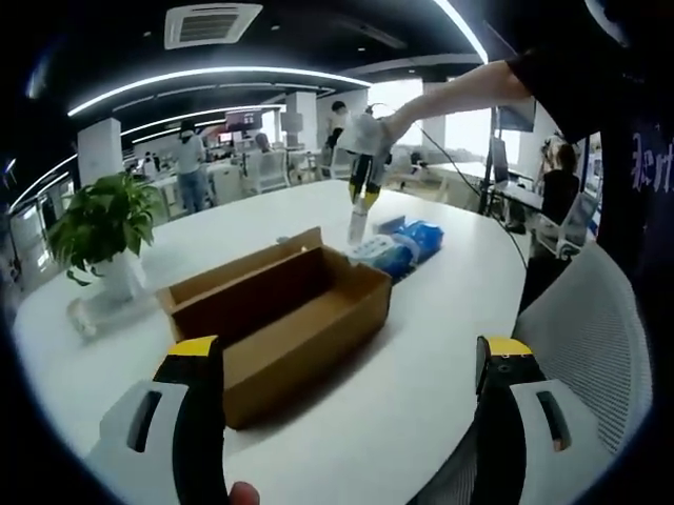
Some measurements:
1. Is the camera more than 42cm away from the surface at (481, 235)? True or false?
true
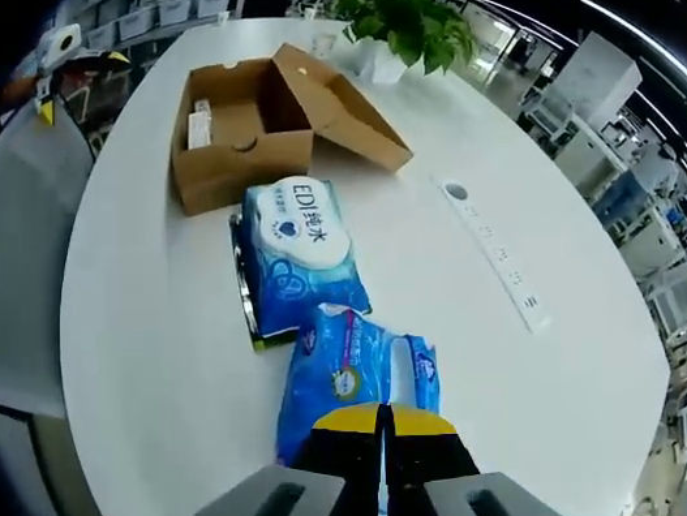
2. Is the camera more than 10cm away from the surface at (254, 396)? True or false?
true
